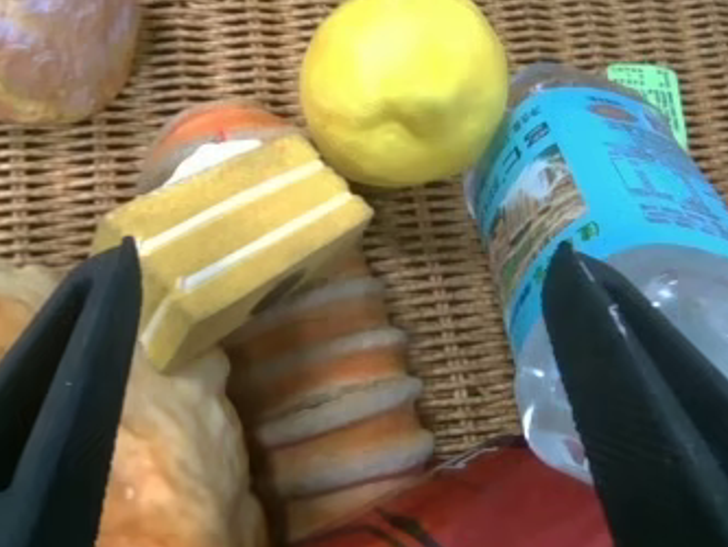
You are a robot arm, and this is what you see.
<question>Who's farther from the camera here, pixel x=678, y=84 or the lemon at x=403, y=84?
A: the lemon at x=403, y=84
B: pixel x=678, y=84</question>
<answer>B: pixel x=678, y=84</answer>
<question>What's the camera's distance to pixel x=263, y=257?
A: 12 centimetres
B: 17 centimetres</question>
<answer>B: 17 centimetres</answer>
<question>Between the lemon at x=403, y=84 and pixel x=639, y=73, how far is it?
A: 6 centimetres
B: 13 centimetres</question>
<answer>B: 13 centimetres</answer>
<question>What distance separates pixel x=549, y=187 from pixel x=263, y=257?
A: 5 centimetres
B: 8 centimetres</question>
<answer>B: 8 centimetres</answer>
<question>how far pixel x=77, y=193 from pixel x=611, y=195
A: 8 centimetres
B: 18 centimetres</question>
<answer>B: 18 centimetres</answer>
<question>Between pixel x=460, y=276 and pixel x=678, y=84, how far is it?
A: 28 centimetres
B: 14 centimetres</question>
<answer>B: 14 centimetres</answer>
